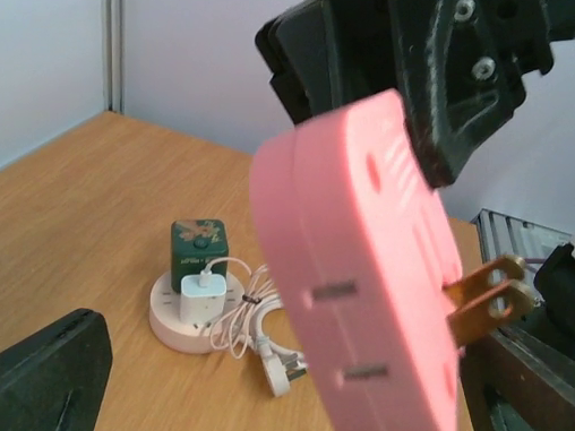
Prompt: Is the dark green cube at (198, 239) positioned to the left or right of the gripper in this frame?
Response: Left

Prompt: From the fingertips, how far forward (along the gripper axis) is the dark green cube at (198, 239), in cm?
Response: 30.9 centimeters

